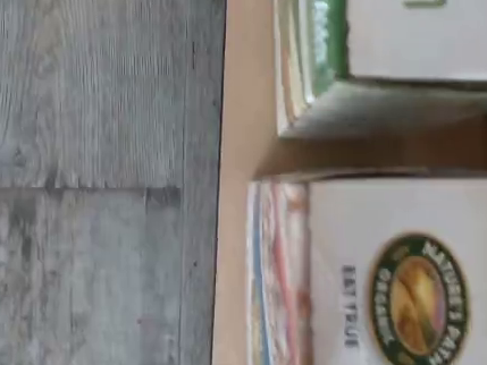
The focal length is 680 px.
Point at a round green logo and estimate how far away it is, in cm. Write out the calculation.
Location: (420, 308)
Edge pixels: (370, 304), (468, 304)
Size in pixels = 468 - 370 = 98 px
Physical size ≈ 2.1 cm
Depth = focal length × physical size / size in pixels = 680 × 2.1 / 98 = 14.6 cm
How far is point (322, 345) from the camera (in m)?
0.14
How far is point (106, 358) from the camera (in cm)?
41.3
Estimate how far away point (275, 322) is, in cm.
20.9
